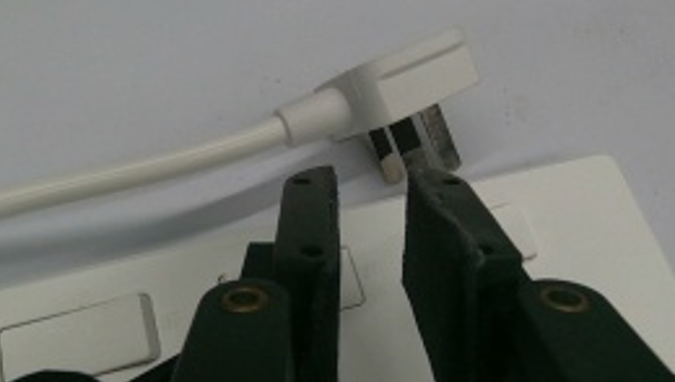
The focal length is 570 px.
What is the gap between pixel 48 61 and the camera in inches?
6.41

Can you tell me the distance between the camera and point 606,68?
0.622 ft

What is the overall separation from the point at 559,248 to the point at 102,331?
0.102 metres

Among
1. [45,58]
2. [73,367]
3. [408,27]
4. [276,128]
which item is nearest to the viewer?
[73,367]

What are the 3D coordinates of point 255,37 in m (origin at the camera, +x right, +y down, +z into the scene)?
(-0.025, -0.047, 0.176)

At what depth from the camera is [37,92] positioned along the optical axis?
0.158 meters

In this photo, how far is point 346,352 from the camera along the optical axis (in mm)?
116

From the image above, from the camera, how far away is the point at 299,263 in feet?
0.258

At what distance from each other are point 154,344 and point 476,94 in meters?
0.119

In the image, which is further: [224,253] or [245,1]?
[245,1]

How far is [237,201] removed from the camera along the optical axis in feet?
0.505

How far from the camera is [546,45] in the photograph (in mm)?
190

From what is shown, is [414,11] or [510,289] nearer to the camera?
[510,289]

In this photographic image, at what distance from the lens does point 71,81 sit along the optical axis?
0.529 feet

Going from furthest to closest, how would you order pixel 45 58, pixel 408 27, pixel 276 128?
pixel 408 27
pixel 45 58
pixel 276 128

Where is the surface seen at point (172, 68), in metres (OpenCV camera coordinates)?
(-0.049, -0.036, 0.167)

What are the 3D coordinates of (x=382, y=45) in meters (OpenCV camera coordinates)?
(0.014, -0.046, 0.180)

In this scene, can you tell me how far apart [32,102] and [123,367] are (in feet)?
0.288

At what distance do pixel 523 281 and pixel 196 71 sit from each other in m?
0.123

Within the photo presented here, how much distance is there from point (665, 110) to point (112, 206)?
0.573 feet

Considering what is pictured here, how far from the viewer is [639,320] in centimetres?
12.7
